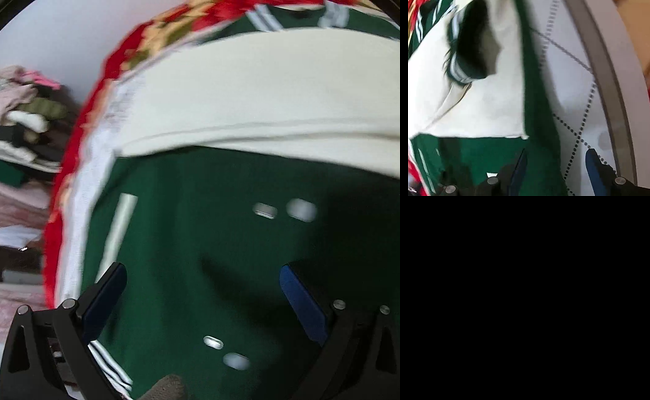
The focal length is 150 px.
<question>Tell me the distance from the viewpoint to the white table near <581, 100>. Give it in millimeters.</question>
<answer>149</answer>
<question>Roughly how far is pixel <570, 3> from the white table near <581, 100> in the actual scene in millimeters?</question>
<answer>112</answer>
<question>Depth reading at pixel <558, 117> in millimeters?</question>
<answer>165</answer>
